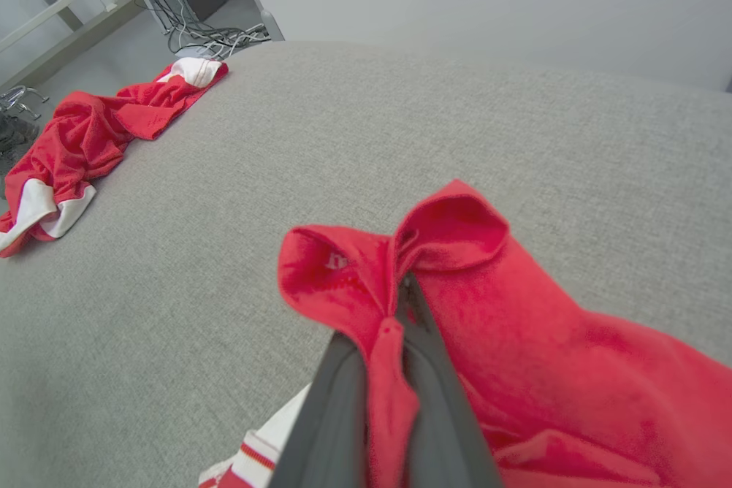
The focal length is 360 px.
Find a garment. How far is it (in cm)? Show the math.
Location: (75, 152)
Edges: (55, 108), (113, 166)
Size in the image = √((113 − 55)² + (166 − 108)²) = 82 px
Physical size ≈ 7.8 cm
Depth = focal length × physical size / size in the image = 360 × 7.8 / 82 = 34.2 cm
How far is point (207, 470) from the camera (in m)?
0.156
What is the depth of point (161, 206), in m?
0.295
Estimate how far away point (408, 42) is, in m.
0.667
